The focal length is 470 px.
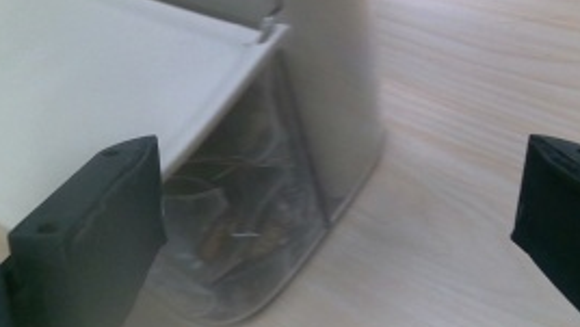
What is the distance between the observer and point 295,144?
0.573 feet

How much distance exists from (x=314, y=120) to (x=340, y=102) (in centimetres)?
1.6

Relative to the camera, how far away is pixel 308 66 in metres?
0.160

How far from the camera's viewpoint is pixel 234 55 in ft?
0.461

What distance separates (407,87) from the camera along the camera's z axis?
0.279 metres

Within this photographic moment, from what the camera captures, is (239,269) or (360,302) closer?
(239,269)

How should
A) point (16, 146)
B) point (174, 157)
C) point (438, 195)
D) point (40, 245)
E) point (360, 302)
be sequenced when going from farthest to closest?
point (438, 195)
point (360, 302)
point (16, 146)
point (174, 157)
point (40, 245)

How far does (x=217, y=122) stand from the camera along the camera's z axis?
13.3 cm

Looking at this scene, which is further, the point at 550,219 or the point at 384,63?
the point at 384,63

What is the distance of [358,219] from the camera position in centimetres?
23.3

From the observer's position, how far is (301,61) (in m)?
0.156

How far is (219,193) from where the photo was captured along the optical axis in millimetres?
157

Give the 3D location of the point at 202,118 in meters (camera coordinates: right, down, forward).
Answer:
(-0.024, -0.013, 0.131)

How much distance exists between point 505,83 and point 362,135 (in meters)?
0.106

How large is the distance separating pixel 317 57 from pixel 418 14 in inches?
7.41

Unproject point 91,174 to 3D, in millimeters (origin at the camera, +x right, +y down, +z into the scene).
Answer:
(-34, 2, 81)

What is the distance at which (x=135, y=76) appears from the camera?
14.9 centimetres

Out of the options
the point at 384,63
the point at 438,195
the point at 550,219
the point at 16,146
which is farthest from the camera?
the point at 384,63

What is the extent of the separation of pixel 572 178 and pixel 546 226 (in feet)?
0.040

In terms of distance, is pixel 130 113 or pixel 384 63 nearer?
pixel 130 113

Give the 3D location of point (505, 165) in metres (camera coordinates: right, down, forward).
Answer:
(0.107, 0.001, 0.232)

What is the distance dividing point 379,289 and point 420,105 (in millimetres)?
112

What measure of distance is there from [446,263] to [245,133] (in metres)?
0.115
